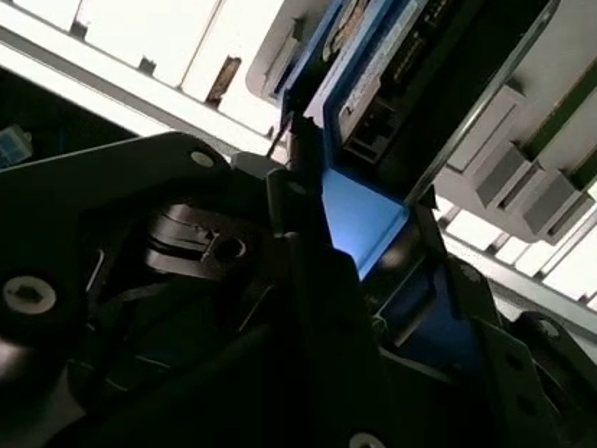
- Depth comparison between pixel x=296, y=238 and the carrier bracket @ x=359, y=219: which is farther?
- The carrier bracket @ x=359, y=219
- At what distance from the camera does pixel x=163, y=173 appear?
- 9.9 cm
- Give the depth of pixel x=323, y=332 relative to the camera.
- 7.9 cm
